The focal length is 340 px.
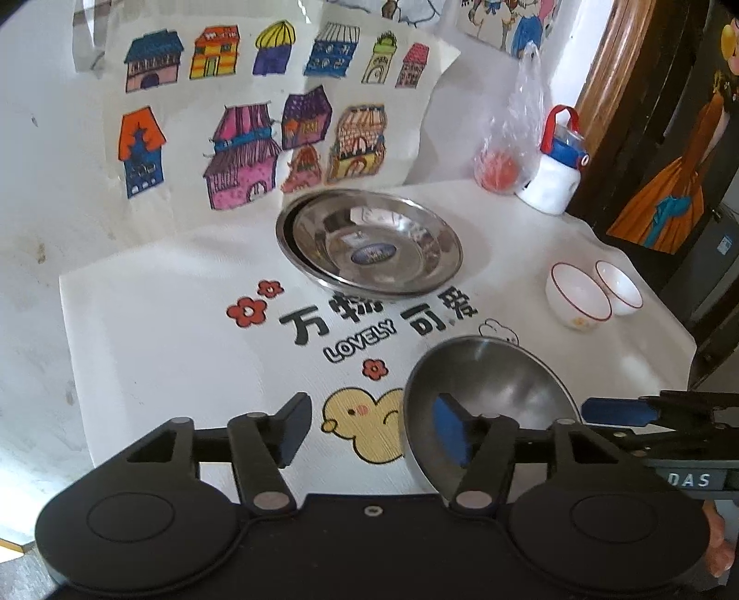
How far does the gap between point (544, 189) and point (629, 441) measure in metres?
0.489

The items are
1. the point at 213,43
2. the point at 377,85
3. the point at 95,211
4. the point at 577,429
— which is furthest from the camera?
the point at 377,85

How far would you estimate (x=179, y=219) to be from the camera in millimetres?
285

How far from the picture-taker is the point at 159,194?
0.254 meters

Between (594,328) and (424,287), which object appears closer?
(424,287)

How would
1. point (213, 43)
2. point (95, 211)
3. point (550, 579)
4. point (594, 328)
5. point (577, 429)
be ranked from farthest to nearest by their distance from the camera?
point (594, 328), point (95, 211), point (213, 43), point (577, 429), point (550, 579)

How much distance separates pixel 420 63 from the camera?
32.3 centimetres

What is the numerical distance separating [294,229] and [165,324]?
0.449 ft

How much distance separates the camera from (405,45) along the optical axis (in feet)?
0.953

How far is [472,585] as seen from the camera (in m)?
0.038

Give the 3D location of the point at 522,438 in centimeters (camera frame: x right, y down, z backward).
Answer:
(4.3, 3.5, -8.9)

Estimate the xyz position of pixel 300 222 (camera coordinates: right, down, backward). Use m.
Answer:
(-0.066, -0.087, -0.303)

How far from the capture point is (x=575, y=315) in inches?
12.15

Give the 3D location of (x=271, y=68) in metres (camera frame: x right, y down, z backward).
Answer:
(-0.089, -0.219, -0.235)

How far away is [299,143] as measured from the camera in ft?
1.031

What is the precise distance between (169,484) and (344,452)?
0.153 meters

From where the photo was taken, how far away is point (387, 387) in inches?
9.39

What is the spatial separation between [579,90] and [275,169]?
1.897ft

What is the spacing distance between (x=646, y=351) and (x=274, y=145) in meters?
0.506

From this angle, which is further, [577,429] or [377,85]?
[377,85]

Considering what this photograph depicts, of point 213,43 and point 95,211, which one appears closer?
point 213,43

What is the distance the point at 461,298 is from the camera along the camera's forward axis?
0.323 meters

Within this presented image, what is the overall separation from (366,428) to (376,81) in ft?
1.129
